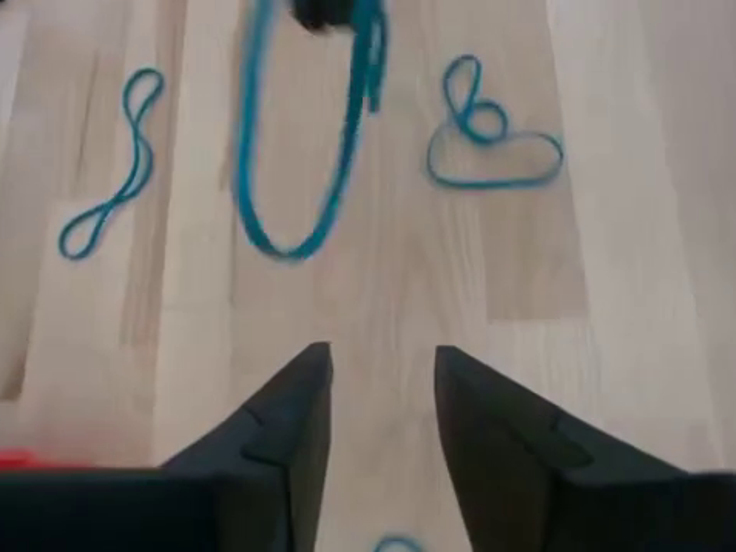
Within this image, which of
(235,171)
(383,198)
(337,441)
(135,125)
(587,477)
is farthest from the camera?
(135,125)

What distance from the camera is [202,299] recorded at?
11.31 inches

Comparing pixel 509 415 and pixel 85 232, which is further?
pixel 85 232

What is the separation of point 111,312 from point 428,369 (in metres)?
0.193

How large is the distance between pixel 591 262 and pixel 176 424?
23.5cm

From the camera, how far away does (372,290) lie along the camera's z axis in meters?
0.271

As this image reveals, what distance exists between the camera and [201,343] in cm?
28.1

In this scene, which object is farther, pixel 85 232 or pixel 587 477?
pixel 85 232

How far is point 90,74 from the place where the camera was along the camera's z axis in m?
0.347

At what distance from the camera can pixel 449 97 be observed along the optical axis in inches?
11.43

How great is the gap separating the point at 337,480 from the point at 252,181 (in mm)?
177

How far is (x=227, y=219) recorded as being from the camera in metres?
0.297

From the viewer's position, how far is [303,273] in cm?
28.0

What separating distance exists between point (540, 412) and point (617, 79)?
0.260m

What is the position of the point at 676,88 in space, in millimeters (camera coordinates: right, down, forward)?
(160, -97, 268)

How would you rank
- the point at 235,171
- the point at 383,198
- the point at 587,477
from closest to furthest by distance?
the point at 587,477 < the point at 383,198 < the point at 235,171

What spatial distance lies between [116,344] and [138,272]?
4.5 cm

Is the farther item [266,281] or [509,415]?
[266,281]

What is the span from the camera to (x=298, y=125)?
0.304 m

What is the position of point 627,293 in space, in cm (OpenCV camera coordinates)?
(12.5, 0.9, 24.8)

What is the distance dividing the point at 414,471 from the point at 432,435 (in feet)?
0.063

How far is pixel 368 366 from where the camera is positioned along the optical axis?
261 millimetres

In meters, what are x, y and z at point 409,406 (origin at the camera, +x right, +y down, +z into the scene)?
(0.021, 0.065, 0.252)
